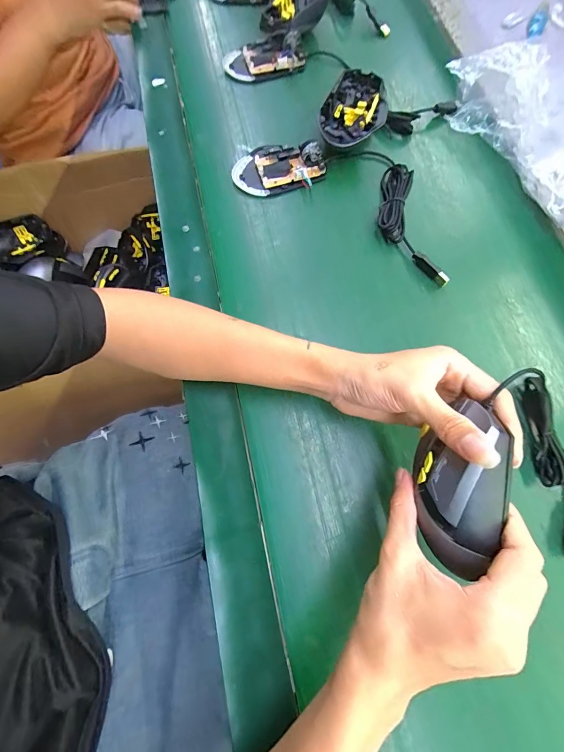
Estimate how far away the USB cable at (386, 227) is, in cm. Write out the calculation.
Opposite edges: (356, 152), (448, 283)
Physical span ≈ 18.6 cm
Span in the image = √((448 − 356)² + (283 − 152)²) = 160 px
Focal length ≈ 330 px
Depth = focal length × physical span / span in the image = 330 × 18.6 / 160 = 38.4 cm
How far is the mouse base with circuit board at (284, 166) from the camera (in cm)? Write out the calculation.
Opposite edges: (232, 181), (324, 157)
Physical span ≈ 11.4 cm
Span in the image = √((324 − 232)² + (181 − 157)²) = 95 px
Depth = focal length × physical span / span in the image = 330 × 11.4 / 95 = 39.6 cm
